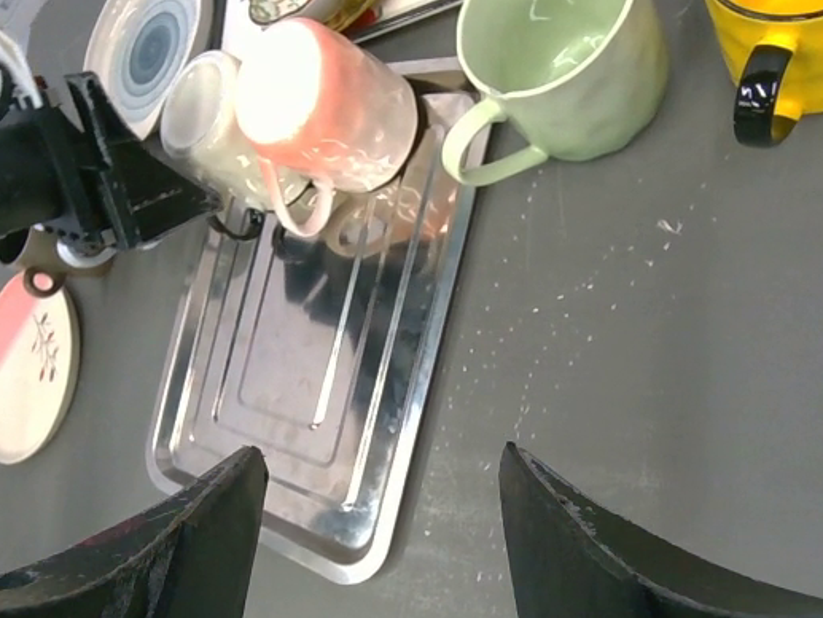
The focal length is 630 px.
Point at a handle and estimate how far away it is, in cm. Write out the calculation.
Position in the image: (764, 118)
Edge pixels: (767, 43), (767, 145)
Size in the image = 145 - 43 = 102 px
True size: about 3.8 cm
Depth = focal length * true size / size in the image = 630 * 3.8 / 102 = 23.5 cm
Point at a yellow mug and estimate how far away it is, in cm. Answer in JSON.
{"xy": [806, 50], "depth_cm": 24.1}
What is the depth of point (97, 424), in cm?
59.2
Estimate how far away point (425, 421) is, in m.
0.39
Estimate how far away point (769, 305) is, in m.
0.29
